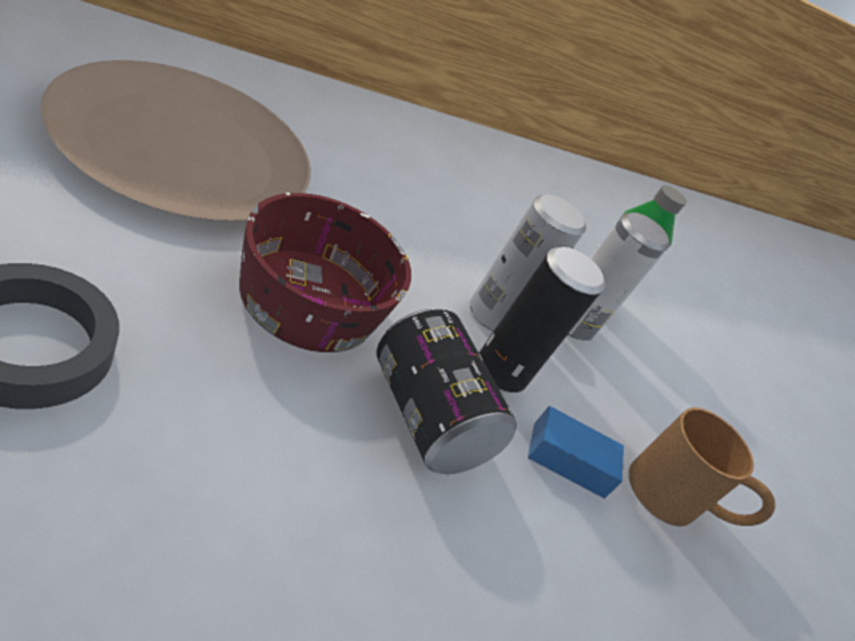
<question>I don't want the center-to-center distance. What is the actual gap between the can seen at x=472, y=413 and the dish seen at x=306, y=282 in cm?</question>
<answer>1.2</answer>
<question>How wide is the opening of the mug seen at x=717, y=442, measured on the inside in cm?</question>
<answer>6.6</answer>
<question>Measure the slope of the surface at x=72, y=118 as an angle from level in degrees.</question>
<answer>20</answer>
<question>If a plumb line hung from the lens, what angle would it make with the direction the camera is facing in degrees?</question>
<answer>52</answer>
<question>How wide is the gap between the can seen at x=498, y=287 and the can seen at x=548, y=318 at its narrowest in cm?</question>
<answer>2.4</answer>
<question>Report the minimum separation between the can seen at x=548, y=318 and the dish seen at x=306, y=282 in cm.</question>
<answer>8.7</answer>
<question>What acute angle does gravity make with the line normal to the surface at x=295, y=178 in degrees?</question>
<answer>25</answer>
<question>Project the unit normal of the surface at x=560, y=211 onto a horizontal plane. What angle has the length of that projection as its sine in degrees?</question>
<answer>0</answer>
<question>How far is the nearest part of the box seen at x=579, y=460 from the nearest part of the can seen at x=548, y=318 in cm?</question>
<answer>3.1</answer>
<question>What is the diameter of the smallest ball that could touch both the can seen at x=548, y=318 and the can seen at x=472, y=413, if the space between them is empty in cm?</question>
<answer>3.8</answer>
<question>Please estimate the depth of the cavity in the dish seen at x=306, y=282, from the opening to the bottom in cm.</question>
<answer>5.5</answer>
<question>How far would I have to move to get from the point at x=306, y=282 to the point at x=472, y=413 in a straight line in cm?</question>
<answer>20.9</answer>
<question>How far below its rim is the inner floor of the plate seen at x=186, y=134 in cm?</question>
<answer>1.5</answer>
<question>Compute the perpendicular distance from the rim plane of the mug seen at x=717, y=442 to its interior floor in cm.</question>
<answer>7.0</answer>
